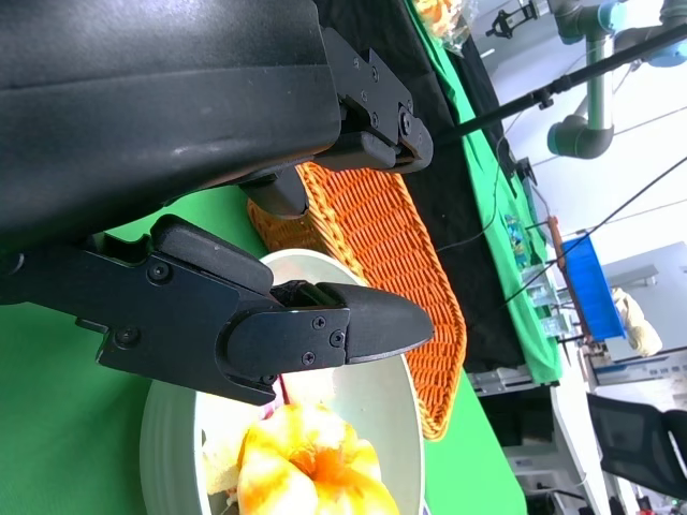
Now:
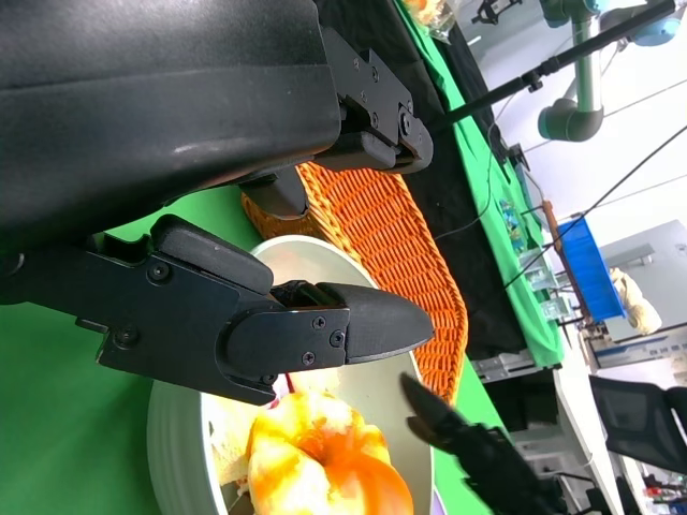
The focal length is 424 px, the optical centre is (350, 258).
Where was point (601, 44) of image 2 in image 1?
[615, 65]
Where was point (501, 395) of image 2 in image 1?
[497, 409]
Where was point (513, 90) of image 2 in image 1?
[524, 106]
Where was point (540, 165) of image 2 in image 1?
[547, 181]
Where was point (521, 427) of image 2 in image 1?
[515, 442]
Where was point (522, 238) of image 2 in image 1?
[525, 253]
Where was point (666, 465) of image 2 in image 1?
[660, 488]
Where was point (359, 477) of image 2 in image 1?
[348, 494]
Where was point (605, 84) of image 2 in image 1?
[617, 103]
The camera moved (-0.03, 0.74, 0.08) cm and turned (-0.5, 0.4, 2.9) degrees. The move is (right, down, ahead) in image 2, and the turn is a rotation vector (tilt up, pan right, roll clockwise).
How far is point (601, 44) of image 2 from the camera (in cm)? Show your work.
In image 1: (615, 65)
Lens distortion: small
With the camera's turn undone = (615, 65) rotated by (0.5, -0.4, -2.9) degrees = (602, 48)
Shift in y = 48 - 44 = 4 px, too small to triangulate
Depth by eye ≈ 70.7 cm
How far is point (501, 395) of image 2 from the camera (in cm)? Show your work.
In image 1: (497, 409)
Lens distortion: small
With the camera's turn undone = (497, 409) rotated by (0.5, -0.4, -2.9) degrees = (501, 397)
Shift in y = 397 - 395 = 2 px, too small to triangulate
Depth by eye ≈ 150.0 cm
